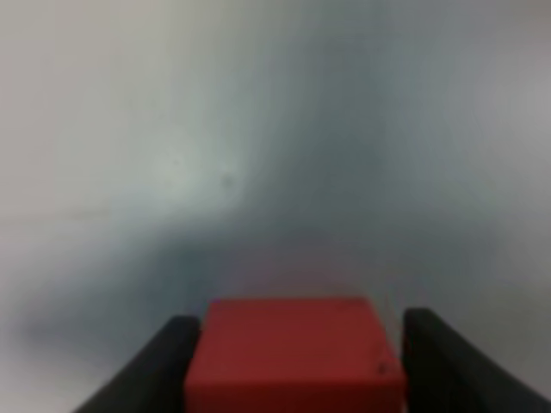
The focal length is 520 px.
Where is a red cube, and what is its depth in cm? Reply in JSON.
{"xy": [312, 354], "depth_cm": 10.1}
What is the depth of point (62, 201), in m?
0.130
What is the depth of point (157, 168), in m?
0.129
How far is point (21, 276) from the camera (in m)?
0.134
